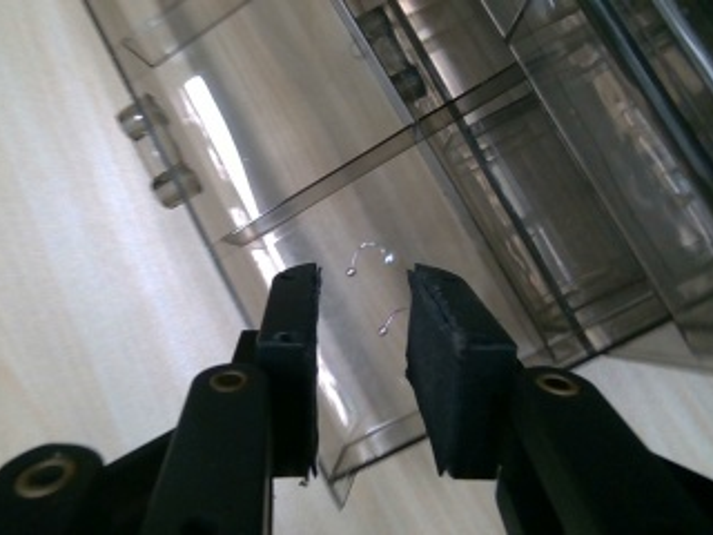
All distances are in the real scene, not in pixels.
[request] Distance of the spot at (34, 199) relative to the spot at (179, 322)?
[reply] 3.2 inches
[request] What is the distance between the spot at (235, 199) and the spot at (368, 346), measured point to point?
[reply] 3.0 inches
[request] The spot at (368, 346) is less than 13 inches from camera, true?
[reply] yes
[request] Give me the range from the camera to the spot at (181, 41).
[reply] 7.5 inches
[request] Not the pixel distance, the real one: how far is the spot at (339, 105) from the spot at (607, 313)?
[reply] 4.9 inches
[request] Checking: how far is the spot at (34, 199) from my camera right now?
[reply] 7.4 inches
